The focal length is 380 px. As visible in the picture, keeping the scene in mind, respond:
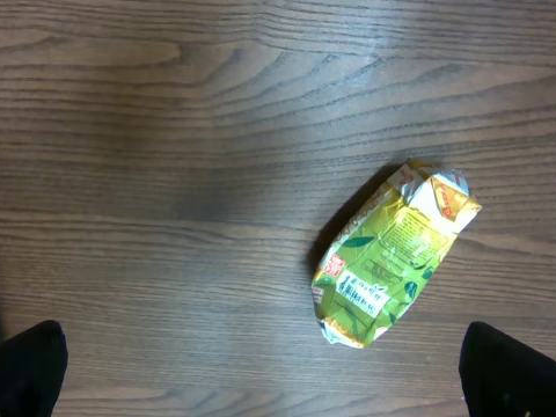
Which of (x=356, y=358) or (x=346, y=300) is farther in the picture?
(x=356, y=358)

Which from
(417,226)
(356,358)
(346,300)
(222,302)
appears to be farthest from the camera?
(356,358)

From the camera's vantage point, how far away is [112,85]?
9.77 inches

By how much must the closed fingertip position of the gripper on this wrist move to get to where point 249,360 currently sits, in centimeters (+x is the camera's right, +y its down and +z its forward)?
(-1.9, 9.9, 23.2)

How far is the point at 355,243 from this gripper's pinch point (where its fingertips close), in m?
0.174

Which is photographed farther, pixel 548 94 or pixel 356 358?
pixel 356 358

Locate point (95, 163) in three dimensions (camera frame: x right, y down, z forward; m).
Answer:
(-0.132, -0.032, 0.265)

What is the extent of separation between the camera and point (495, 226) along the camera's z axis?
29.7 cm

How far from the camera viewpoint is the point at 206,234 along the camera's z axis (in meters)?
0.287

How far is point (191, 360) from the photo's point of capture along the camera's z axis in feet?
1.064

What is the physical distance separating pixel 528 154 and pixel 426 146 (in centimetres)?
7.5

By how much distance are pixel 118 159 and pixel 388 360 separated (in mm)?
280

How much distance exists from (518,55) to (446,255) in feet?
0.489

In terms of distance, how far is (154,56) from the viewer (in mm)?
244

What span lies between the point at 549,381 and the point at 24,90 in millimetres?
304

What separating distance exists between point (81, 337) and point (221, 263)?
0.142 meters

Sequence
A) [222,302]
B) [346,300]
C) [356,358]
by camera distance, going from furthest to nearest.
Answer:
1. [356,358]
2. [222,302]
3. [346,300]

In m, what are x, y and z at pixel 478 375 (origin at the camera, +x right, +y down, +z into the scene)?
(0.044, 0.037, 0.085)

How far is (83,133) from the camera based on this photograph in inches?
10.13

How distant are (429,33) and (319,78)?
0.249ft

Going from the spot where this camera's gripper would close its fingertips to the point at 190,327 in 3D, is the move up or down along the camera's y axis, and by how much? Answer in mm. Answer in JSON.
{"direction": "down", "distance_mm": 66}

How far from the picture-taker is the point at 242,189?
277 millimetres

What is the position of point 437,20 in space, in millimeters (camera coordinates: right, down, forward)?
(102, -121, 246)

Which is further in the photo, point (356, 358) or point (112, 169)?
point (356, 358)

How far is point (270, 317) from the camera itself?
0.314 m

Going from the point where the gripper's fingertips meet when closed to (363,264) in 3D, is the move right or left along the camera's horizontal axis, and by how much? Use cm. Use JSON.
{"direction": "right", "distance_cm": 6.3}

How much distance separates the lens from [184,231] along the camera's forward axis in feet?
0.935
